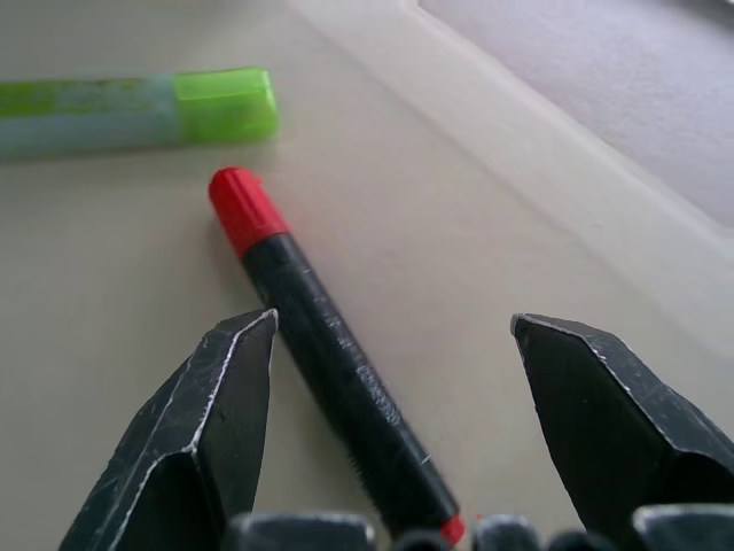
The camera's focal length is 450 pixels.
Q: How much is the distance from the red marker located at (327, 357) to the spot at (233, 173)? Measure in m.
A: 0.067 meters.
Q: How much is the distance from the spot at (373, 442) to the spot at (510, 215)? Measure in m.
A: 0.092 meters.
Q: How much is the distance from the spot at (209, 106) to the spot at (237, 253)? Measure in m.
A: 0.058 meters.
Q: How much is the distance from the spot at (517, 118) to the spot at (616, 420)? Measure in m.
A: 0.145 meters.
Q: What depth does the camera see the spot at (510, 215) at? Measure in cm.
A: 15.8 centimeters.
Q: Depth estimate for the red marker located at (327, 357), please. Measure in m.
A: 0.120 meters.
